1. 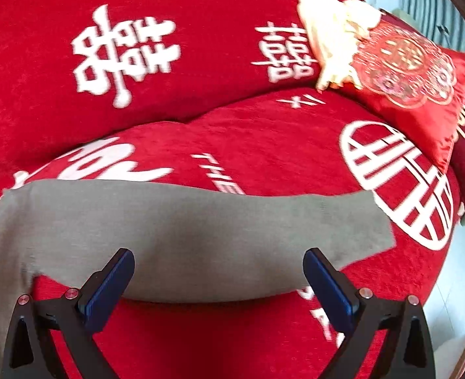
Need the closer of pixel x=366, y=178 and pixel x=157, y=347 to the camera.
pixel x=157, y=347
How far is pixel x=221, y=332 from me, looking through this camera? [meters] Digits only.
0.122
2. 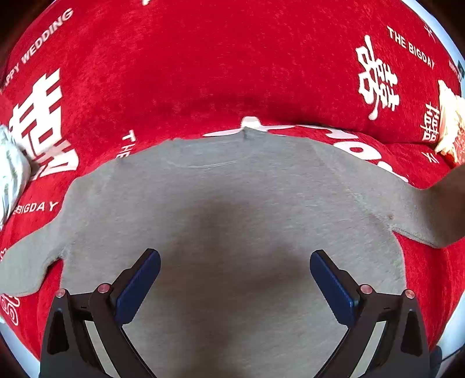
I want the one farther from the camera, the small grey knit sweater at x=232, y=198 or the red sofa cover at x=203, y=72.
red sofa cover
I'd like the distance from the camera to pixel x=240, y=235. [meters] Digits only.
0.170
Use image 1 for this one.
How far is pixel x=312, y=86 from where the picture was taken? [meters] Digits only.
0.440
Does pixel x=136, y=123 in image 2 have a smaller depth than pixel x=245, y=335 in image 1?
Nope
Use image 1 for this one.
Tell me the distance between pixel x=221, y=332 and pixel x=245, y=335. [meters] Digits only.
0.019
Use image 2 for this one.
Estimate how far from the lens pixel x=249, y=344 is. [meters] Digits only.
0.109
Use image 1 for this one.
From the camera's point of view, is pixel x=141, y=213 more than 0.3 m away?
Nope
